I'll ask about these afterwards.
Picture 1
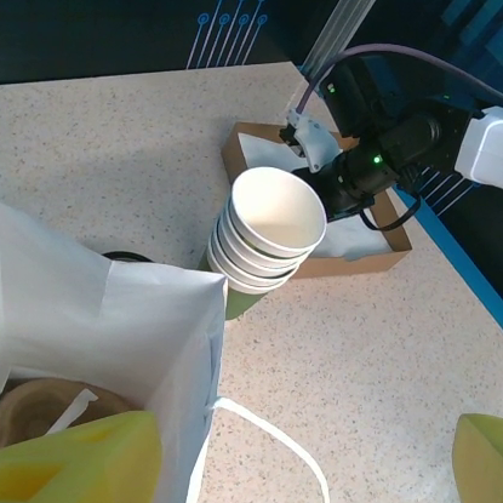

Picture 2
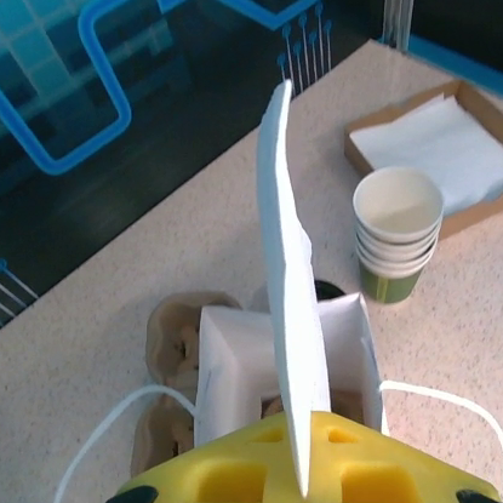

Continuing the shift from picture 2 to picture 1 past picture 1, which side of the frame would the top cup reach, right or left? left
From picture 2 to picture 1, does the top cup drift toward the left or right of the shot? left
